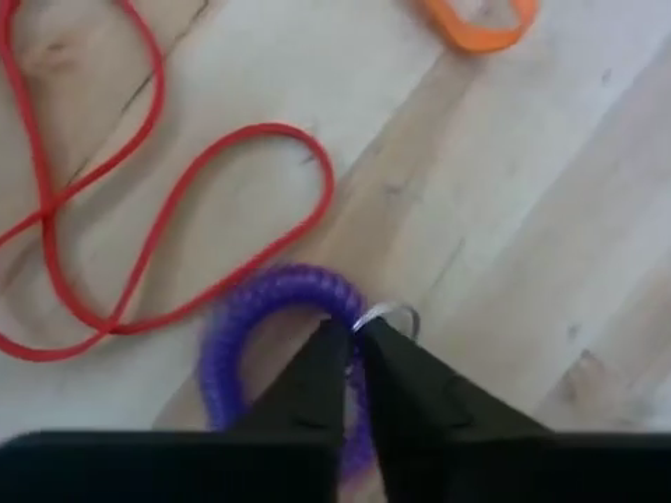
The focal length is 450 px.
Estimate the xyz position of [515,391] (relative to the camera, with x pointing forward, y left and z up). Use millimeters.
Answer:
(130, -51, -40)

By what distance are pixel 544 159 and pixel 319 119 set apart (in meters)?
0.059

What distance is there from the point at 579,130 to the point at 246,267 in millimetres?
91

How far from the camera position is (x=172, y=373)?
104mm

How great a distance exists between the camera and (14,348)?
0.305ft

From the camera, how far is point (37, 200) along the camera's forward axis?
0.090 meters

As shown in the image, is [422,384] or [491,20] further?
[491,20]

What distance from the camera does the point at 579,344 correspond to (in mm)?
132

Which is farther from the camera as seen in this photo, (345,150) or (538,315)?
(538,315)

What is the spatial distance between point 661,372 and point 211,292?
0.450 ft

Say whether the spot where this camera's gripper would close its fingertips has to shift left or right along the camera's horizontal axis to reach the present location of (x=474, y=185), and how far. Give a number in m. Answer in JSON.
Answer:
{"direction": "right", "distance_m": 0.030}

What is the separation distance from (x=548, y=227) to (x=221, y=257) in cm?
8.5

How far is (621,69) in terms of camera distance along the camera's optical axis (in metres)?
0.118

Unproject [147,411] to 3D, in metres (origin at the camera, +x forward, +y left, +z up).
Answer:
(0.105, 0.045, -0.038)

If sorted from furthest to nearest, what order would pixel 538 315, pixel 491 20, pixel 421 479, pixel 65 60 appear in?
pixel 538 315, pixel 491 20, pixel 65 60, pixel 421 479

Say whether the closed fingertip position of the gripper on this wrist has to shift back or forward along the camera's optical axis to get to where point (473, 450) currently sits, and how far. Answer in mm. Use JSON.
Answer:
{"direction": "back", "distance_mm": 58}

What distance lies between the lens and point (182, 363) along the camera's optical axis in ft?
0.343

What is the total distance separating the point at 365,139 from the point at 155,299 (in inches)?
2.37

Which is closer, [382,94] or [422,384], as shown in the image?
[422,384]

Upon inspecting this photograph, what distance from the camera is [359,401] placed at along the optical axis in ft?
0.383

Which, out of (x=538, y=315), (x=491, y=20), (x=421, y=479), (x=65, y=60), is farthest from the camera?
(x=538, y=315)

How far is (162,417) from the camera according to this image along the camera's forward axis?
0.106 metres

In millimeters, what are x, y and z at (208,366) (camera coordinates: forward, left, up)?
(103, 29, -27)

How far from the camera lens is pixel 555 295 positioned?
0.127 metres

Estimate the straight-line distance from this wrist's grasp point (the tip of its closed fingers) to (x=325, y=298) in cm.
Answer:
1.3

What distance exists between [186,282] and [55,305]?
1.11 inches

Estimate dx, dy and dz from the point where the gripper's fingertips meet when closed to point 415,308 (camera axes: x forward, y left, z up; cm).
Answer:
(0.7, -1.6, 0.6)
